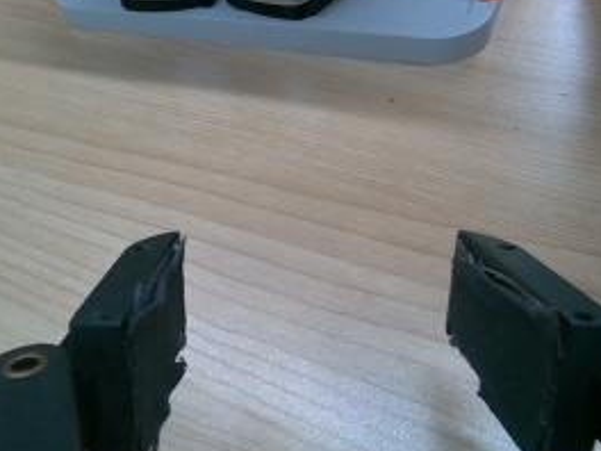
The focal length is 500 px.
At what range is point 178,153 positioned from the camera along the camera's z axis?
199 millimetres

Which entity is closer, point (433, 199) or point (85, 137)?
point (433, 199)

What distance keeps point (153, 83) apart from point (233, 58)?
0.130ft

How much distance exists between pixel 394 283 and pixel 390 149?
57 mm

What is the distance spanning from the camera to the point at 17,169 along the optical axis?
20.9 centimetres

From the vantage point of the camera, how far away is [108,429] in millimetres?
68

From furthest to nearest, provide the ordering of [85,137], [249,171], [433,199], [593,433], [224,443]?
1. [85,137]
2. [249,171]
3. [433,199]
4. [224,443]
5. [593,433]

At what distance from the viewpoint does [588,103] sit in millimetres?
183

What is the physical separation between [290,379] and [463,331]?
0.056m

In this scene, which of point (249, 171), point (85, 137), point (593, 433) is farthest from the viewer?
point (85, 137)

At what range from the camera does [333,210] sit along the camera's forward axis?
0.169m

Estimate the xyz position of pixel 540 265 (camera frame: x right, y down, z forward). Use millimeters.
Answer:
(40, 7, 84)

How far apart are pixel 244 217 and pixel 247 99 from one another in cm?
6.6

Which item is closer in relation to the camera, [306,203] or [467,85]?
[306,203]

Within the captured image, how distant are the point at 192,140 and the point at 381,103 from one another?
0.078 meters

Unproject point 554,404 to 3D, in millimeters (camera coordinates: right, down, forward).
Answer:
(35, 25, 70)

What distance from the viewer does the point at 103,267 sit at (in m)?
0.168

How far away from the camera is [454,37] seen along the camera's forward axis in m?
0.200

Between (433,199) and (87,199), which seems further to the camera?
(87,199)

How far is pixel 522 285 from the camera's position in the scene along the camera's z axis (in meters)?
0.078

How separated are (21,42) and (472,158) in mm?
258

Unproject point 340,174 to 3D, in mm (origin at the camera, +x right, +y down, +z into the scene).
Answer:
(14, -18, 179)

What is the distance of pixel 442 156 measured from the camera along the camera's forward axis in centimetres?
17.7
